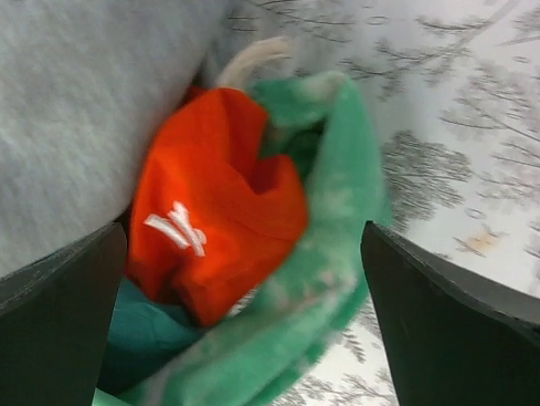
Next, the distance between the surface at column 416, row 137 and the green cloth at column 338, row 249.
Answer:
Approximately 9 centimetres
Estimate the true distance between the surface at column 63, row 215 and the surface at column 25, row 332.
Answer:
Approximately 11 centimetres
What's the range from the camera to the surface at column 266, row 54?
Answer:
Approximately 19 centimetres
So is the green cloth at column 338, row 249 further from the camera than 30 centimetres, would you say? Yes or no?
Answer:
No
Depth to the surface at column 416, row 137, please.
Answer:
Approximately 25 centimetres
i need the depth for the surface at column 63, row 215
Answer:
Approximately 18 centimetres
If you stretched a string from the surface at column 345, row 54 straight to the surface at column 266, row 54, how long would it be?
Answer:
Approximately 8 centimetres
